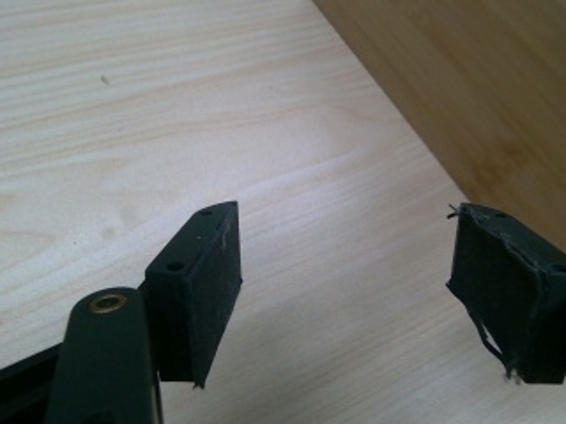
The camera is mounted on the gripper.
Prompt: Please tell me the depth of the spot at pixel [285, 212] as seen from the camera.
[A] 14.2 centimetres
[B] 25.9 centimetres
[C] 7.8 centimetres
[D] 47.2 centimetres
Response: [A] 14.2 centimetres

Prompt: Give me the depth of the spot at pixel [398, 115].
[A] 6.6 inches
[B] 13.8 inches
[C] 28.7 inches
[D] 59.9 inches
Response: [A] 6.6 inches

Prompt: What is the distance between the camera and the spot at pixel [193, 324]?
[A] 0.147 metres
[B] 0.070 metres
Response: [B] 0.070 metres

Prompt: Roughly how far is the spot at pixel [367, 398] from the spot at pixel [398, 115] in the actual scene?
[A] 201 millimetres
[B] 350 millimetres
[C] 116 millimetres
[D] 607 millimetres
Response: [C] 116 millimetres

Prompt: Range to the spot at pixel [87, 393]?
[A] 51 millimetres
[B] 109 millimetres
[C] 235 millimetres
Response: [A] 51 millimetres

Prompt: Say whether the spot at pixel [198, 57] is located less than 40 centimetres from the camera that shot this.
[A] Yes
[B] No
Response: [A] Yes

